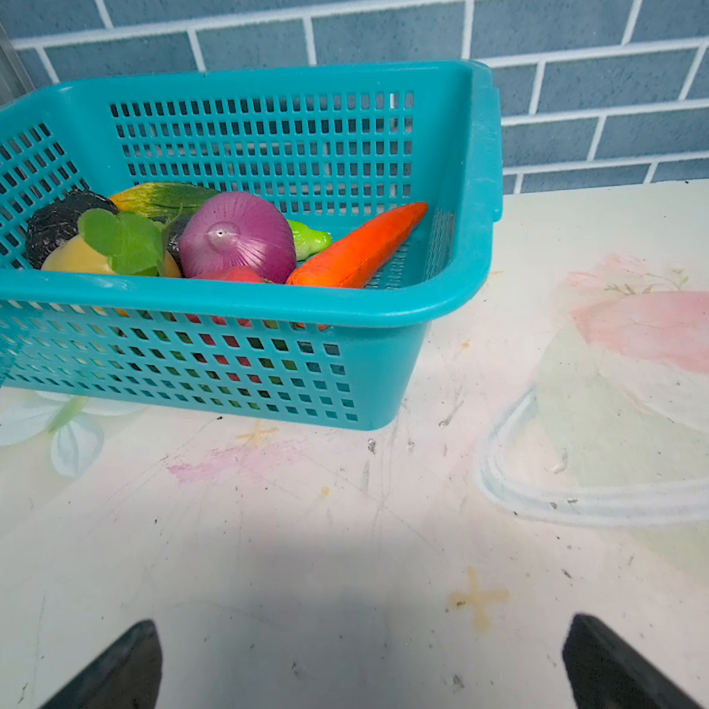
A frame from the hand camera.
> If we want the purple onion near (238, 239) and the orange carrot near (356, 248) less likely to touch, which way should the orange carrot near (356, 248) be nudged sideways in the picture, left or right?
right
> If this photo were rotated a quarter turn counterclockwise, would the purple onion near (238, 239) end up below or above the orange carrot near (356, 248)?
below
